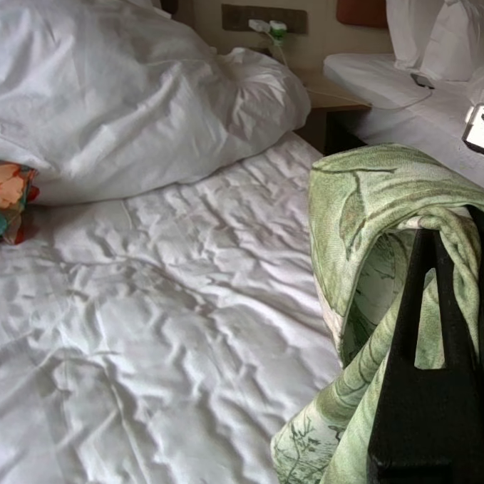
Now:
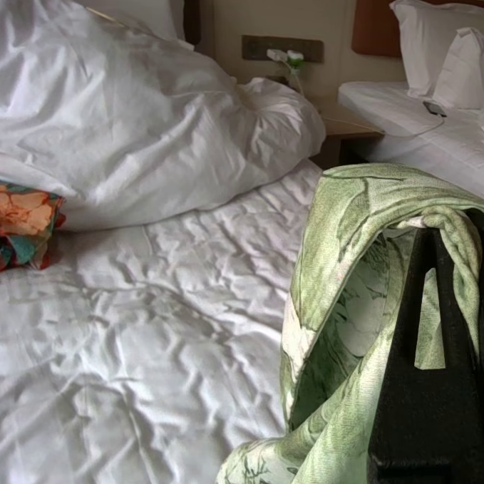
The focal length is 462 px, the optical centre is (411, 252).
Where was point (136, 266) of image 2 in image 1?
[115, 240]
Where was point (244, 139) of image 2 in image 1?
[225, 110]
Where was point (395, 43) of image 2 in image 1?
[381, 13]
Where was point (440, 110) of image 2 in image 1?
[427, 82]
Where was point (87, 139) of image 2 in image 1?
[58, 108]
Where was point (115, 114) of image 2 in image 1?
[87, 82]
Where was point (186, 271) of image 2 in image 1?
[167, 244]
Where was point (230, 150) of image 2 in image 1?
[211, 121]
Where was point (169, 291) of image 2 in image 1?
[150, 264]
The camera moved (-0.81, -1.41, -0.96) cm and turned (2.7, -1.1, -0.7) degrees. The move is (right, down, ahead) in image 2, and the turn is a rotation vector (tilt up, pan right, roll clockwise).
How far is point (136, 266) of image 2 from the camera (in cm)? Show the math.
In image 1: (115, 240)
Lens distortion: small
With the camera's turn undone = (115, 240) rotated by (-2.7, 1.1, 0.7) degrees = (127, 258)
Parallax in x = 127 - 136 = -9 px, too small to triangulate
Estimated depth ≈ 76.6 cm
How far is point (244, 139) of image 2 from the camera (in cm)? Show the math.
In image 1: (225, 110)
Lens distortion: small
With the camera's turn undone = (225, 110) rotated by (-2.7, 1.1, 0.7) degrees = (239, 132)
Parallax in y = 132 - 139 = -7 px, too small to triangulate
Estimated depth ≈ 99.6 cm
